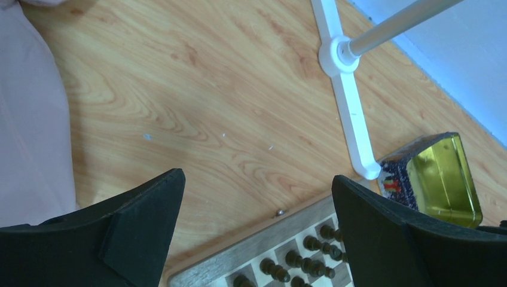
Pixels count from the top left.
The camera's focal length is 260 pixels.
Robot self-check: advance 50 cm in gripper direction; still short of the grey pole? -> No
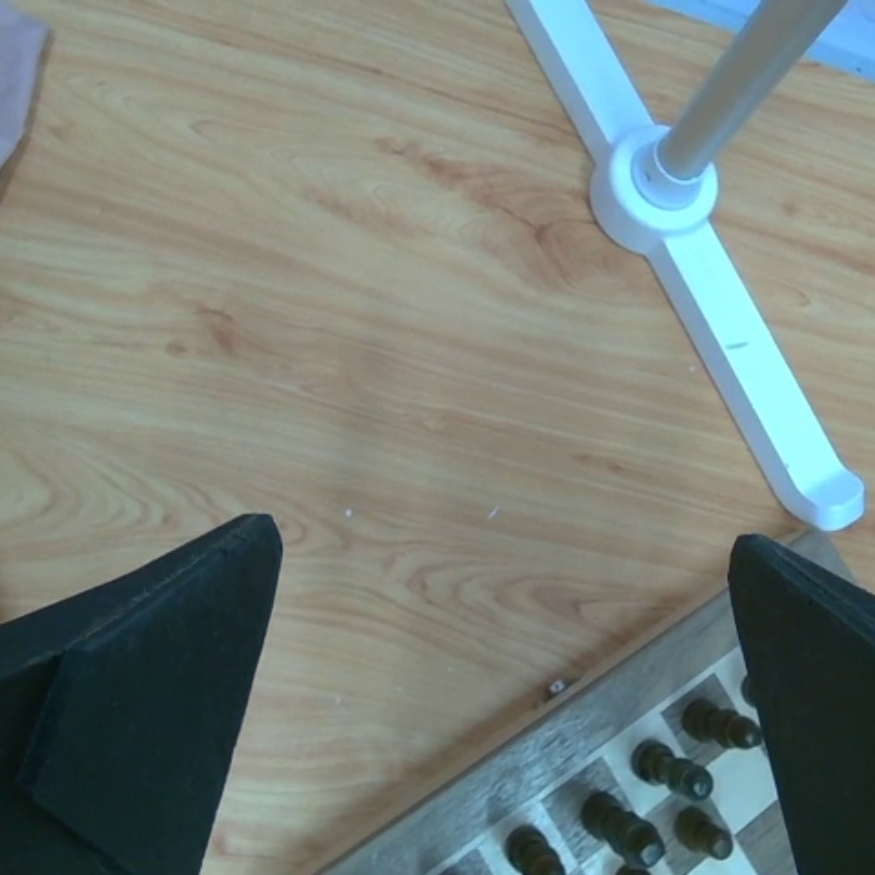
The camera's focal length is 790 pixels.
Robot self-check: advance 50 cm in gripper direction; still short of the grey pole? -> No
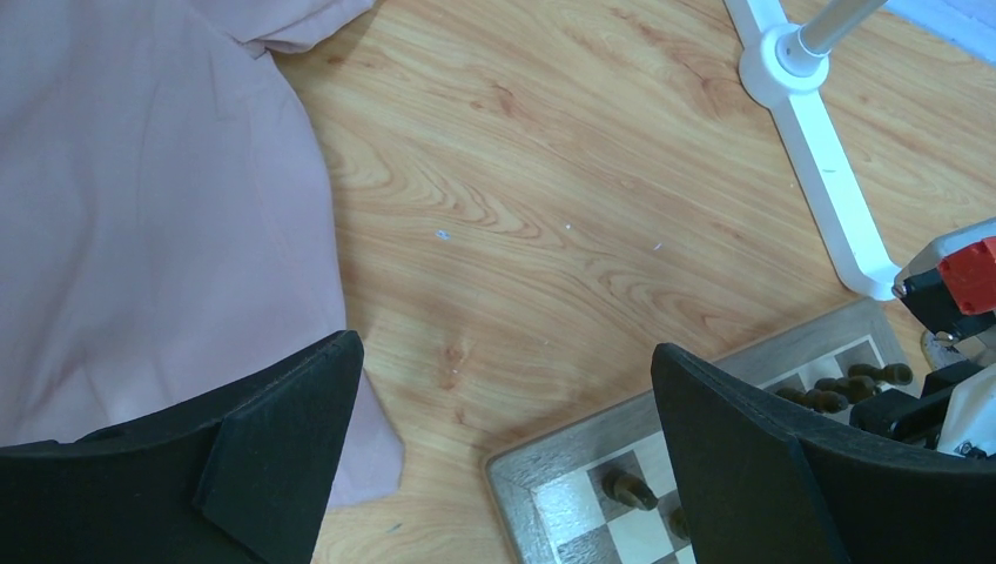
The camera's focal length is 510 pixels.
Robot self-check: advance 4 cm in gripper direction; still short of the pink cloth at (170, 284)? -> Yes
